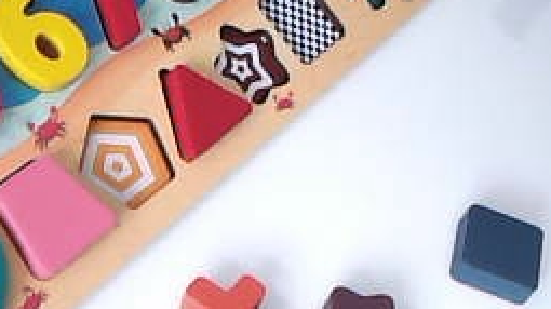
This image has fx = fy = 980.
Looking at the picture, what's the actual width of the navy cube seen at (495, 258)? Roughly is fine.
approximately 4cm
